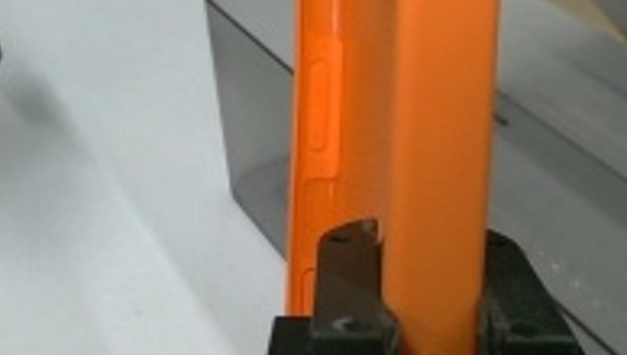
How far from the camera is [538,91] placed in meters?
0.39

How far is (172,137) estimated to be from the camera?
36.0 cm

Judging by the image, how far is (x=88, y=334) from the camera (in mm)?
265

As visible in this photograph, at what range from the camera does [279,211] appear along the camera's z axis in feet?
0.91

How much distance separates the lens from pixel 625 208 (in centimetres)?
31.5

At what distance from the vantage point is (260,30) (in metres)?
0.29

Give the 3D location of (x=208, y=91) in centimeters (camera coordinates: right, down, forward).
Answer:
(-5.7, -4.6, 39.1)

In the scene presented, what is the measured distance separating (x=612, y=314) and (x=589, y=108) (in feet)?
0.47

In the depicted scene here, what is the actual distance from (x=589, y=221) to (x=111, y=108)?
247 mm

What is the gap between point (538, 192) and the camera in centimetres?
32.3

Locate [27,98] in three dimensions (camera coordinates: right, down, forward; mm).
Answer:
(-153, -42, 388)

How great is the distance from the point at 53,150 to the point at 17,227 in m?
0.05

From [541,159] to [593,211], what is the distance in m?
0.04

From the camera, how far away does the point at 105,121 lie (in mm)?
371

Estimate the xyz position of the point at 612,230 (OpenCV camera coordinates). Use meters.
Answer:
(0.132, 0.023, 0.302)

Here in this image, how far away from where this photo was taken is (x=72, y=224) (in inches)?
12.27

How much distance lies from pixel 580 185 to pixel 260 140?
0.16 m

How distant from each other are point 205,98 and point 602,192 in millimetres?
209
